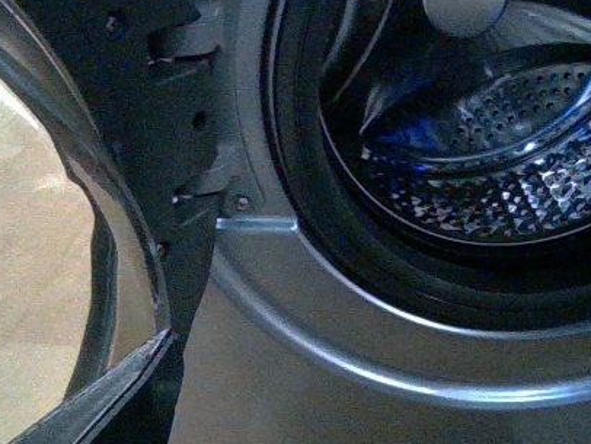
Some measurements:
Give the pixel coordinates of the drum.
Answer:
(548, 165)
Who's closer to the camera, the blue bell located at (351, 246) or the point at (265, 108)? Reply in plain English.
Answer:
I don't see any blue bell in this image.
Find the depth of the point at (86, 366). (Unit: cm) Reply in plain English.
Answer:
Relative to the camera, the point at (86, 366) sits at a depth of 34.7 cm.
